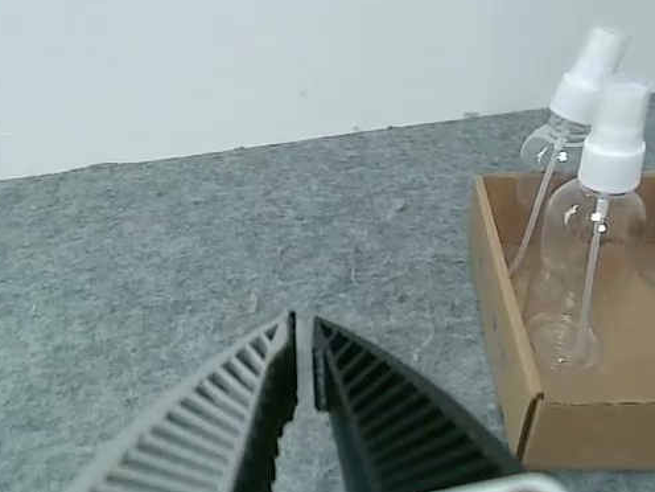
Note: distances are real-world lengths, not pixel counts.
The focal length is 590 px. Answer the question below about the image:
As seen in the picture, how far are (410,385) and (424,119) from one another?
0.421 meters

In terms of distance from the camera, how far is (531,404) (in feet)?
0.739

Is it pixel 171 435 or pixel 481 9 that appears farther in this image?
pixel 481 9

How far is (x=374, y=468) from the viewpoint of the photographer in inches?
3.37

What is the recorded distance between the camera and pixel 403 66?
0.466 meters

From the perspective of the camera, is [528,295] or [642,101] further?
[528,295]

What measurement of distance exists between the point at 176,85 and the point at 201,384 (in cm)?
38.4

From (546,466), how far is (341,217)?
209 millimetres

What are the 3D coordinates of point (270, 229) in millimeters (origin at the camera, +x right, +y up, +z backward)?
(-38, 11, -400)

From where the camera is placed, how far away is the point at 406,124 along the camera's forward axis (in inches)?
19.63

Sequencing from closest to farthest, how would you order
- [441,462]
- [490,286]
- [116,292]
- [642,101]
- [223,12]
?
[441,462] < [642,101] < [490,286] < [116,292] < [223,12]

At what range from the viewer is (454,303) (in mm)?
334

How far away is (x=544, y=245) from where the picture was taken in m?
0.262

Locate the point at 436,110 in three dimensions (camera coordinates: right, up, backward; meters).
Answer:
(0.092, 0.114, -0.494)

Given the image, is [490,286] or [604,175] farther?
[490,286]

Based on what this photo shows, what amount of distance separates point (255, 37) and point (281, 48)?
0.021 m

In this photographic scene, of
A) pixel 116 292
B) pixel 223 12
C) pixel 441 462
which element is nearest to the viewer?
pixel 441 462

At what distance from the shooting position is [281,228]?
0.400m

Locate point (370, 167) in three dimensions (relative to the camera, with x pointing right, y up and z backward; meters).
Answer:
(0.033, 0.060, -0.452)

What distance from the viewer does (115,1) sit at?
40.8 cm

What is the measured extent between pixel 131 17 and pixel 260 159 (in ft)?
0.437

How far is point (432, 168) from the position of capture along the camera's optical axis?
444mm

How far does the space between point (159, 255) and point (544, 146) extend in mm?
242
